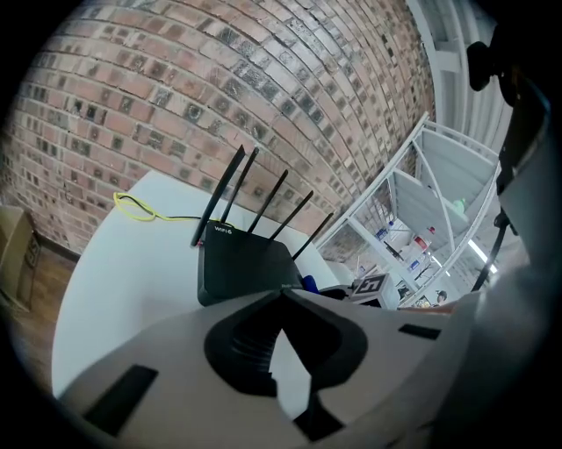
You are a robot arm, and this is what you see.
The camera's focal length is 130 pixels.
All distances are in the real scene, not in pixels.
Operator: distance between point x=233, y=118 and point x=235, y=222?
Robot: 13.1 inches
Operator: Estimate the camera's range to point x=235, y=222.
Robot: 17.2 inches
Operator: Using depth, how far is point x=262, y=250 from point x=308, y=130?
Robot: 18.0 inches
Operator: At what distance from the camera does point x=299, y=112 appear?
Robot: 15.1 inches
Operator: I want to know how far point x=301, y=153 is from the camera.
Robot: 19.2 inches
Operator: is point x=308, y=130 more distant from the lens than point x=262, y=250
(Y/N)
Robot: Y
